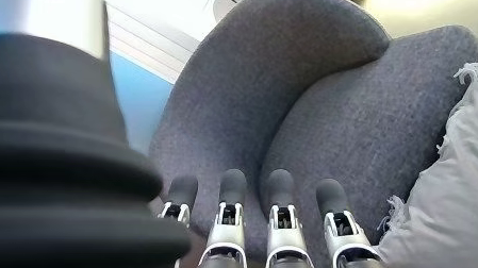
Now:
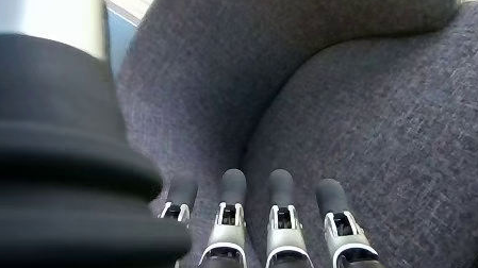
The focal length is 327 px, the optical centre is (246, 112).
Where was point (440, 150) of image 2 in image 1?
[376, 126]
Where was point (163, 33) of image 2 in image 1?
[194, 84]
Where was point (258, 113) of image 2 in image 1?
[268, 138]
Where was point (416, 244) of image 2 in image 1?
[365, 181]
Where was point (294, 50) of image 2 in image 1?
[291, 87]
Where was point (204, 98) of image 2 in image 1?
[227, 128]
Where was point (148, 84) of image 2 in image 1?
[185, 121]
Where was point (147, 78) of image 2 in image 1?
[184, 117]
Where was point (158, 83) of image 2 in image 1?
[192, 120]
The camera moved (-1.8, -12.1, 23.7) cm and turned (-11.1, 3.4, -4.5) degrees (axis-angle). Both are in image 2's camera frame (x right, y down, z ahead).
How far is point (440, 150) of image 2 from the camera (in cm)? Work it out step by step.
Same point in image 1: (376, 126)
Lens distortion: small
With the camera's turn undone = (376, 126) rotated by (11.1, -3.4, 4.5) degrees = (356, 72)
Shift in x = 356 − 440 = -84 px
Pixels from centre = 356 − 246 = 110 px
Depth = (focal length × move right − pixels from centre × move ahead) / shift = (327 × (-1.8) − 110 × 23.7) / (-84) = (-588.6 − 2607) / (-84) = -3195.6 / (-84) = 38.0 cm
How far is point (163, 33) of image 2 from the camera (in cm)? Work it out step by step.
Same point in image 1: (194, 84)
Lens distortion: small
With the camera's turn undone = (194, 84) rotated by (11.1, -3.4, 4.5) degrees = (177, 13)
Shift in y = 13 − 33 = -20 px
Pixels from centre = 13 − 112 = -99 px
Depth = (focal length × move down − pixels from centre × move ahead) / shift = (327 × (-12.1) − (-99) × 23.7) / (-20) = (-3956.7 − (-2346.3)) / (-20) = -1610.4 / (-20) = 80.5 cm
